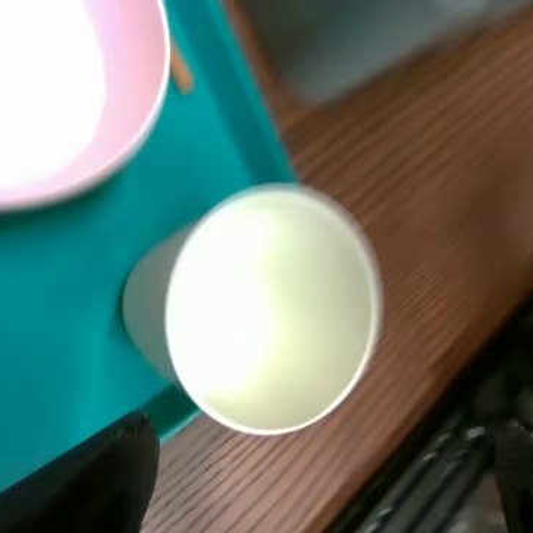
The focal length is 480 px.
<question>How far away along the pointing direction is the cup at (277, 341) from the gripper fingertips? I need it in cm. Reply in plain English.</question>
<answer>In the gripper's forward direction, the gap from the tips to the cup at (277, 341) measures 9.2 cm.</answer>
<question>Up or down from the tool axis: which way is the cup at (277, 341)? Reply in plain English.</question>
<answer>For pointing at the cup at (277, 341), the required vertical shift in gripper coordinates is down.</answer>
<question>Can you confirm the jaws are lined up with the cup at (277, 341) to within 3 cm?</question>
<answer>No.</answer>
